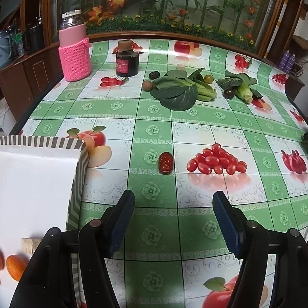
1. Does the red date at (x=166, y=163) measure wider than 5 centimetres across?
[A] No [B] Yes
A
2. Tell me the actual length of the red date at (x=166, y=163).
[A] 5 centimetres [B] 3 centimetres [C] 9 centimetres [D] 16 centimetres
B
